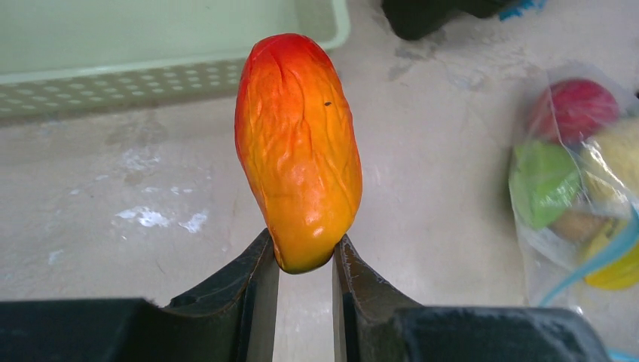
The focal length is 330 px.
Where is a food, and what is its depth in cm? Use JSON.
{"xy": [296, 146], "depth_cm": 12.2}
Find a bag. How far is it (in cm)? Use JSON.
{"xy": [573, 177], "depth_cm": 29.1}
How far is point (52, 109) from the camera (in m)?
0.249
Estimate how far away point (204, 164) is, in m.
0.286
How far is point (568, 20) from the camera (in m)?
0.406
